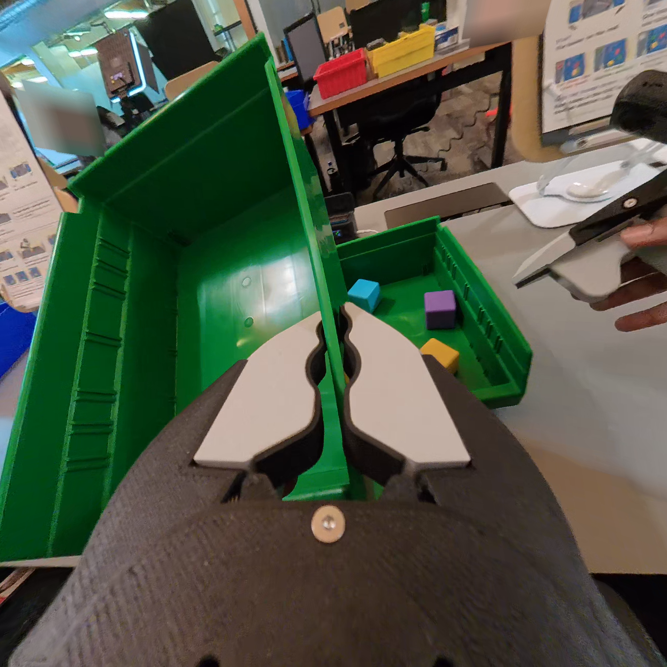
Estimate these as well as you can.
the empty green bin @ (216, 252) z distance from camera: 0.298 metres.
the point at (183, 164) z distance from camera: 0.251 metres.
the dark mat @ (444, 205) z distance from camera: 0.648 metres.
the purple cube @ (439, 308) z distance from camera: 0.396 metres.
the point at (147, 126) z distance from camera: 0.223 metres.
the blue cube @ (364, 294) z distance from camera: 0.464 metres.
